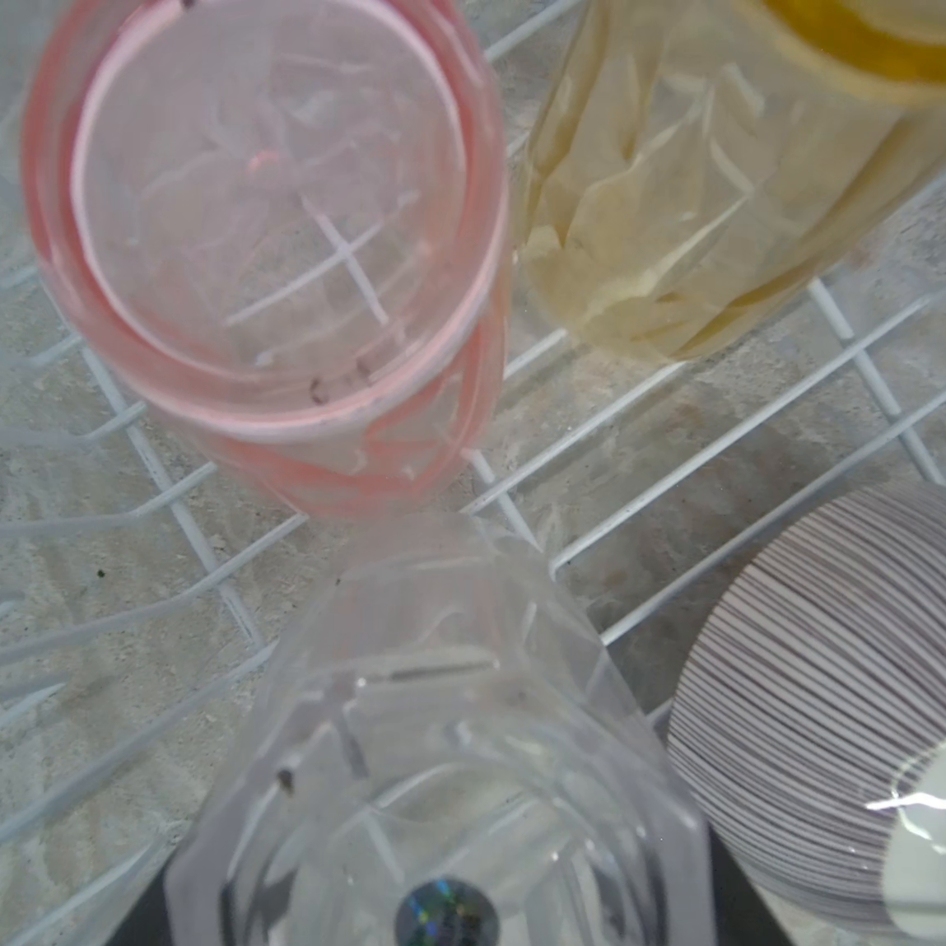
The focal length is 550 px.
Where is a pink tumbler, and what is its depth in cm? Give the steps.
Position in the image: (266, 149)
Edges: (40, 258), (506, 258)
Apparent size = 506 - 40 = 466 px
Physical size ~ 6.1 cm
Depth = focal length * physical size / apparent size = 550 * 6.1 / 466 = 7.2 cm
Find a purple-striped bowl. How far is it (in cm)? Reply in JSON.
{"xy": [919, 752], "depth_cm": 10.8}
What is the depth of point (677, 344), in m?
0.152
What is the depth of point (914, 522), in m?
0.124
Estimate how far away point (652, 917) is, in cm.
6.9
